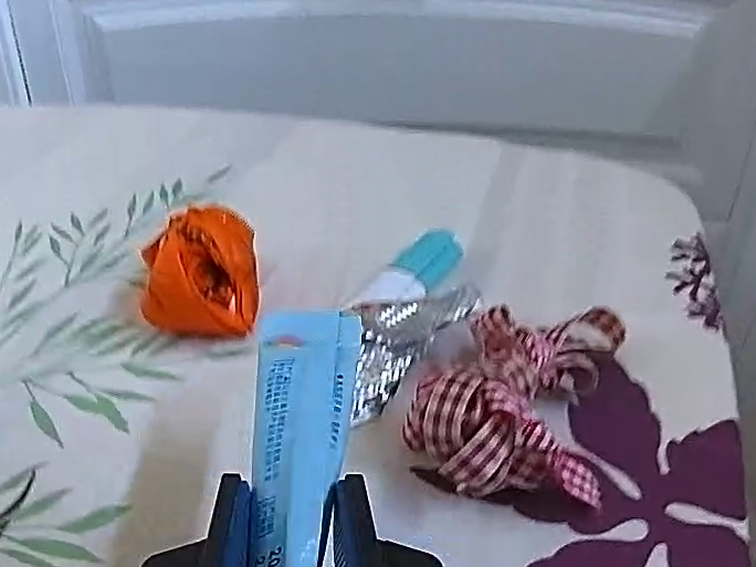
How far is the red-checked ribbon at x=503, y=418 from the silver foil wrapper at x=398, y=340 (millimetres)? Approx. 55 millimetres
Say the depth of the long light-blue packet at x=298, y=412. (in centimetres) Approx. 13.2 centimetres
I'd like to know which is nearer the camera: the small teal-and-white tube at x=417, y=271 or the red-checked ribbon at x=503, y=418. The red-checked ribbon
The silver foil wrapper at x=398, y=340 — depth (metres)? Approx. 0.213 metres
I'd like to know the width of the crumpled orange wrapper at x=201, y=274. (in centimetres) Approx. 4.0 centimetres
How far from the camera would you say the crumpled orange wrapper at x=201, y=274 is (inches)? Approx. 9.0 inches
